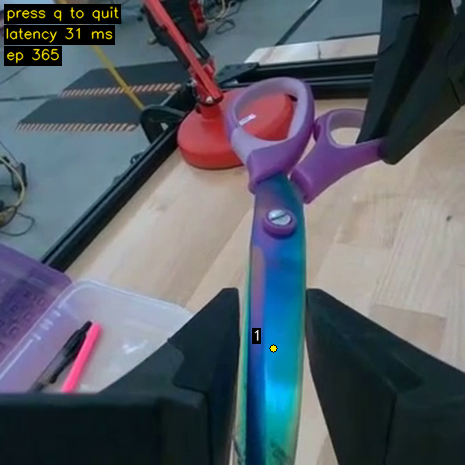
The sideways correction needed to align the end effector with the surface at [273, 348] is 0.2 cm left.
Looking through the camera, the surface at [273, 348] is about 9.0 cm away.
